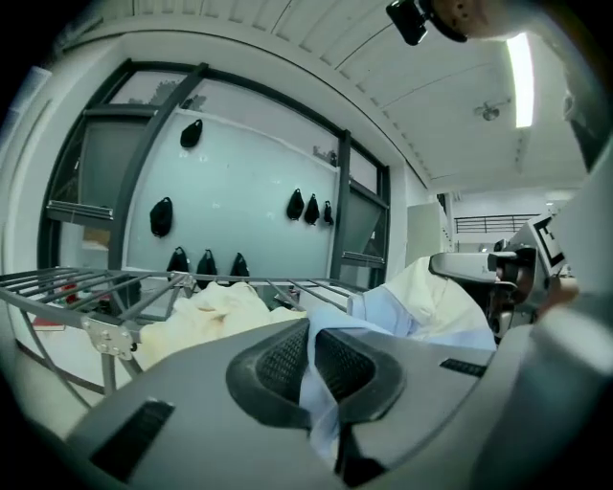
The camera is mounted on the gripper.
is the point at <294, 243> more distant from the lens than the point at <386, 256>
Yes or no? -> No
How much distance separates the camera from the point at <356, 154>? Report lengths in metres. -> Looks like 1.72 m.
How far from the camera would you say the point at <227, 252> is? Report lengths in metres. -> That's 0.93 m.
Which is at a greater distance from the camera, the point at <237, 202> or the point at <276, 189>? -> The point at <276, 189> is deeper.
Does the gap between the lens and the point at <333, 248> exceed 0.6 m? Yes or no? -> Yes
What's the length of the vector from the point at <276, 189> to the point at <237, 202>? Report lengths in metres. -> Best guess: 0.33 m.
